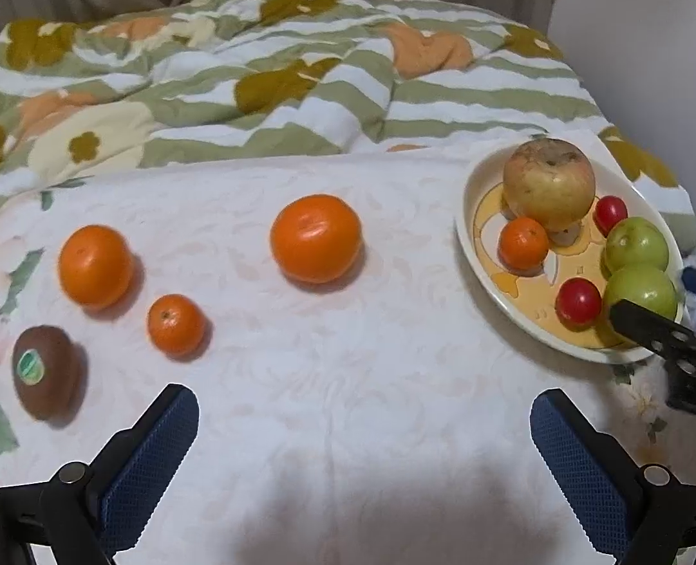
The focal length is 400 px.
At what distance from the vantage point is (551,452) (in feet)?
0.295

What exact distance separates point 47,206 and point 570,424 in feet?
1.392

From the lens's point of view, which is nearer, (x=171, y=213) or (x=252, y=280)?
(x=252, y=280)

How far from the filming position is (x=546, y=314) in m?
0.245

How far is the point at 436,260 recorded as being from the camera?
27.3cm

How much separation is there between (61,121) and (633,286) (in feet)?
2.989

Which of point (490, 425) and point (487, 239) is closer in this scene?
point (490, 425)

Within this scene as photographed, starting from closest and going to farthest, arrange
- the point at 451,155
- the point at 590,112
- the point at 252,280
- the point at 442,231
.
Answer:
the point at 252,280, the point at 442,231, the point at 451,155, the point at 590,112

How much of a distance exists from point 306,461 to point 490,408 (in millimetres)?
112

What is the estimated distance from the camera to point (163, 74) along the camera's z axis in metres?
0.714

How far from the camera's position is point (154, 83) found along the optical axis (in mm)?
723

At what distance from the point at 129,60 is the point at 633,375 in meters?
1.041

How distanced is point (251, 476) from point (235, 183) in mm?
222

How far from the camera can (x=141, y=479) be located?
0.243ft

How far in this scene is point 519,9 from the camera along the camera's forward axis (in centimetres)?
107.2

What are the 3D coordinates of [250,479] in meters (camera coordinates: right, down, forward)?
(-0.055, 0.109, 0.197)

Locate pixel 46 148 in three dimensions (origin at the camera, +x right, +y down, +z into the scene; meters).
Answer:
(-0.581, -0.250, 0.563)

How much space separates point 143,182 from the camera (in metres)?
0.312

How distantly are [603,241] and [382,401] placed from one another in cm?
22.5

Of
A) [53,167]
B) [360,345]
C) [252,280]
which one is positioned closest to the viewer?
[360,345]

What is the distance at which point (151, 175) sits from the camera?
1.043 feet

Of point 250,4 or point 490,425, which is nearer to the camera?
point 490,425

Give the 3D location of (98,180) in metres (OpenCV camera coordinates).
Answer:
(-0.243, -0.097, 0.321)
